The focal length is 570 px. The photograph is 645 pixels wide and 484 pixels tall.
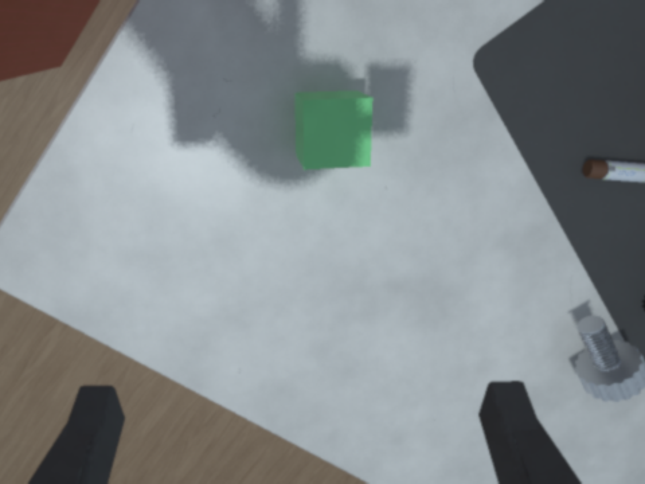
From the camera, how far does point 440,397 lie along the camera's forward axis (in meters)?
0.467

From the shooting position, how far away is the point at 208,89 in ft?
1.162

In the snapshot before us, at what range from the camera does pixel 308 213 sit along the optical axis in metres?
0.394

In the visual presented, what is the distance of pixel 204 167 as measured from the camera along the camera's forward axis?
1.216ft

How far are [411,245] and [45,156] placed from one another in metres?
0.254

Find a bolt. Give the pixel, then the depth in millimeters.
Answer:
[609, 363], 439 millimeters

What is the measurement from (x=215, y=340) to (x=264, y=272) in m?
0.065

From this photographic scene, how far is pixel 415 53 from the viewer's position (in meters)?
0.367

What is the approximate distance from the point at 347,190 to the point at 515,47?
0.142 metres

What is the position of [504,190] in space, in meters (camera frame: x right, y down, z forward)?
(0.129, -0.037, 0.411)

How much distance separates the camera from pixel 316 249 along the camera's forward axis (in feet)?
1.326

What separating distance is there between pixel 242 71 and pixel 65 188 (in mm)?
137

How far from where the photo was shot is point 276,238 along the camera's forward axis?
0.396m

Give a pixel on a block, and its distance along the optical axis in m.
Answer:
[333, 129], 0.335 m

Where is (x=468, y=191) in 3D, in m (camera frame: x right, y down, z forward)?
(0.102, -0.035, 0.407)

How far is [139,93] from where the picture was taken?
0.348 m
